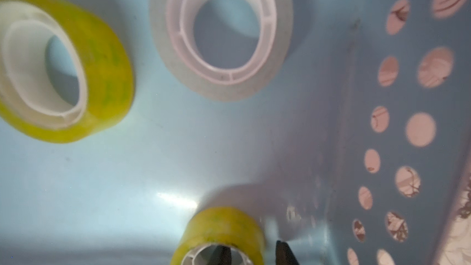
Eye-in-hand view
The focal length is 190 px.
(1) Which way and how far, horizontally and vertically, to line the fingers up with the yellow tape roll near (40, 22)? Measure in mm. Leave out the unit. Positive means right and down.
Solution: [-72, -95]
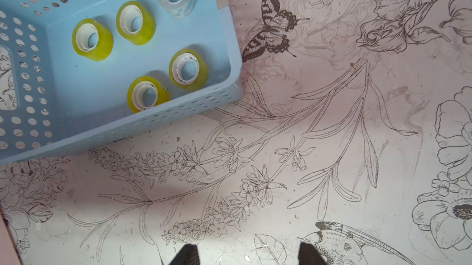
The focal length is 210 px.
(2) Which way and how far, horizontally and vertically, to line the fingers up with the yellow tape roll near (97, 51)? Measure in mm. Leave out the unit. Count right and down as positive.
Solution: [-209, -61]
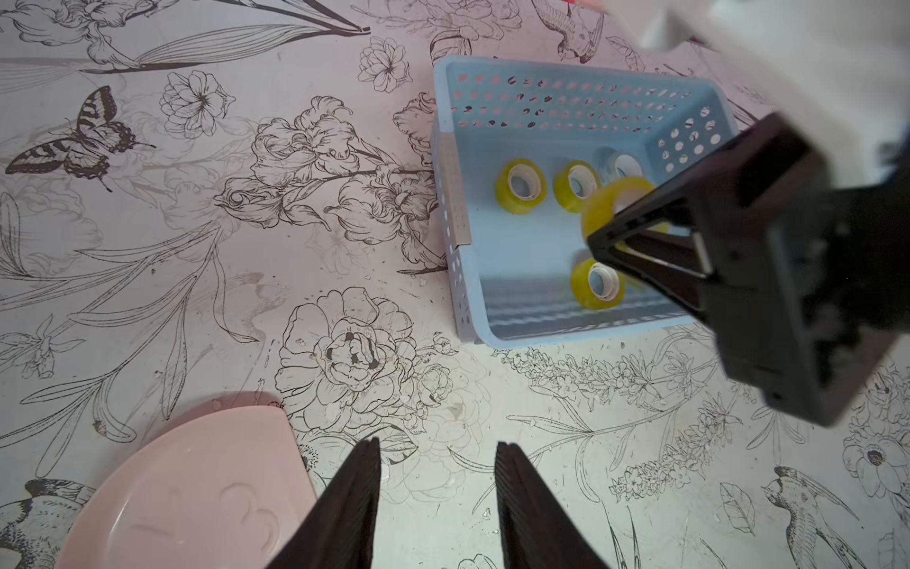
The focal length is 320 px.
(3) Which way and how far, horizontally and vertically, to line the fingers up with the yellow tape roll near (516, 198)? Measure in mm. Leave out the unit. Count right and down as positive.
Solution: [+73, -16]
